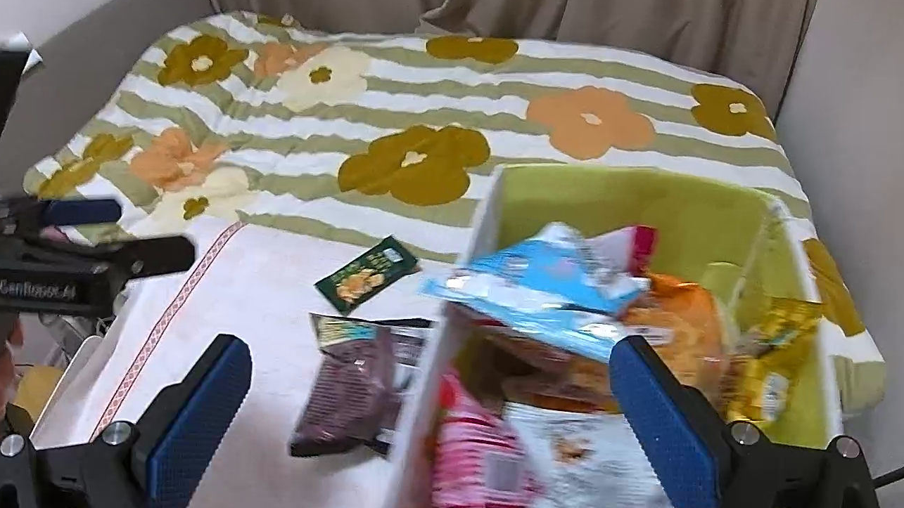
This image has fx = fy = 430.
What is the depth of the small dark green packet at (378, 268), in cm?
43.5
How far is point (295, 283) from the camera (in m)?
0.43
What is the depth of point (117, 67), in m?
1.10
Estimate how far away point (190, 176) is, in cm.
88.1
